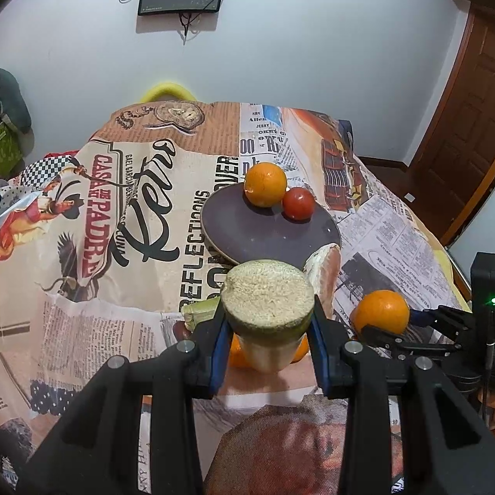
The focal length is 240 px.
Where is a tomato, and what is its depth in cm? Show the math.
Position in the image: (298, 204)
Opposite edges: (298, 187), (298, 221)
Span in the image = 221 - 187 = 34 px
True span ≈ 5.1 cm
Distance from the camera = focal length · true span / span in the image = 240 · 5.1 / 34 = 36.0 cm
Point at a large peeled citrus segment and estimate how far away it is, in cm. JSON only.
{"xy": [325, 270], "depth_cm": 25.0}
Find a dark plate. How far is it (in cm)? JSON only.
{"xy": [255, 231], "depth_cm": 32.5}
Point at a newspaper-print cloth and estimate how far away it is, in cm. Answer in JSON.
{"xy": [88, 207], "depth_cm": 26.0}
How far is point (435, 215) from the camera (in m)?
1.648
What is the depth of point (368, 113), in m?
1.515
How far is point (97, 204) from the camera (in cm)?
27.4
